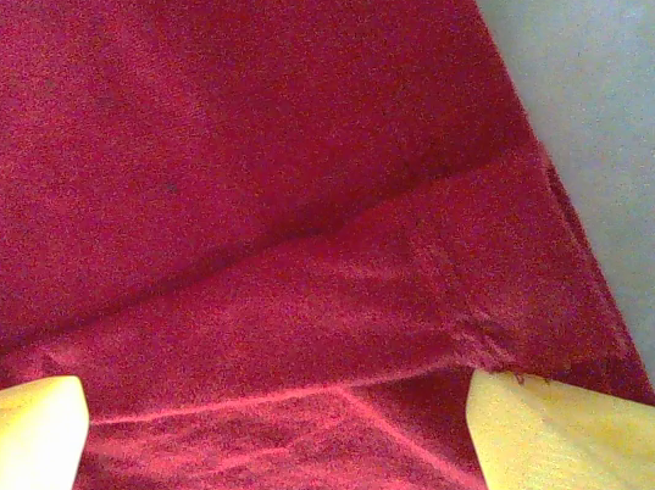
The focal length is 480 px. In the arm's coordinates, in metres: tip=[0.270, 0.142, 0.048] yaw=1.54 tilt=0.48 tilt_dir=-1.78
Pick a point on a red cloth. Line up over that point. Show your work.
Red cloth: at (214, 168)
Going straight down, the gripper lands at: (324, 326)
Error right in the image ≈ -0.034 m
Error up in the image ≈ 0.034 m
Image right, in the arm's axes = (cos(yaw), sin(yaw)) = (cos(1.54), sin(1.54)) = (0.031, 1.000)
Image up, in the arm's axes = (-sin(yaw), cos(yaw)) = (-1.000, 0.031)
Move = error right × image right + error up × image up = -0.034 × (0.031, 1.000) + 0.034 × (-1.000, 0.031) = (-0.035, -0.033) m
New position = tip + move = (0.270, 0.142) + (-0.035, -0.033) = (0.235, 0.109) m
Length of the move = √((-0.035)² + (-0.033)²) = 0.048 m
Lined up to begin with (within 0.02 m)? 0.048 ≥ 0.02, so no
